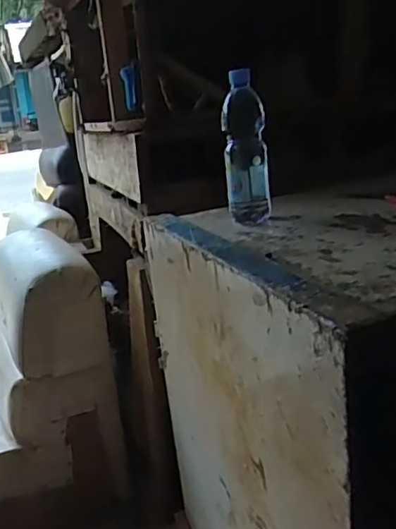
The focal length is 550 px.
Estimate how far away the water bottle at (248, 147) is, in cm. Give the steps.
Endpoints: (239, 68), (250, 225)
Real size ≈ 25.2 cm
Size in the image = √((250 - 239)² + (225 - 68)²) = 157 px
Depth = focal length × real size / size in the image = 550 × 25.2 / 157 = 88.3 cm
